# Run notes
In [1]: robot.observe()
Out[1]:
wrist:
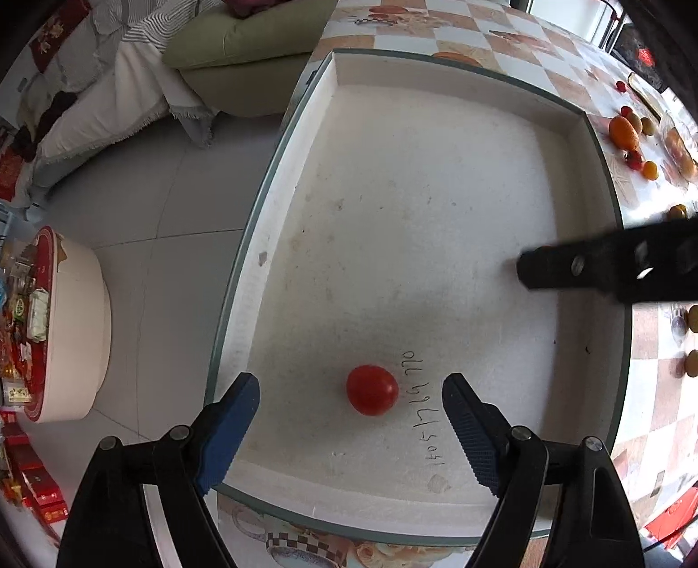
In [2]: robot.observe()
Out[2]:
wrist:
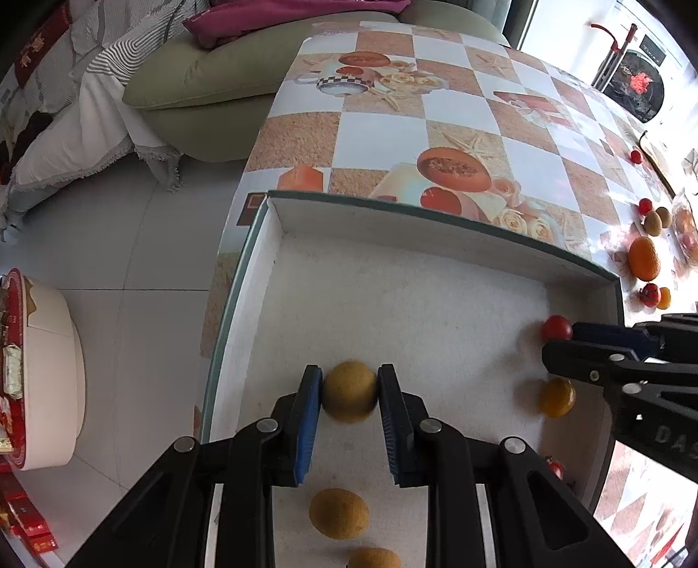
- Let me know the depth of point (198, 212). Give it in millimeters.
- 827 mm
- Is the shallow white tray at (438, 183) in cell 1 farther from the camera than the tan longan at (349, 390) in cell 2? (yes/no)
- yes
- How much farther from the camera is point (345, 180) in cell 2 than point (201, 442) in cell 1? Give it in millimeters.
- 103 mm
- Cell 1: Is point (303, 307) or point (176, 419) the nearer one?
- point (303, 307)
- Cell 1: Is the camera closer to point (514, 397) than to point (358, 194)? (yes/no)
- yes
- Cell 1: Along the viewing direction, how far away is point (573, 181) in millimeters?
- 146 mm
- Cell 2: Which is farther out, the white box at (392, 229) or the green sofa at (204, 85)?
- the green sofa
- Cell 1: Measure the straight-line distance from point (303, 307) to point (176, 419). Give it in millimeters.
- 880 mm
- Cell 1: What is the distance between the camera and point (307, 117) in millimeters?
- 147 mm
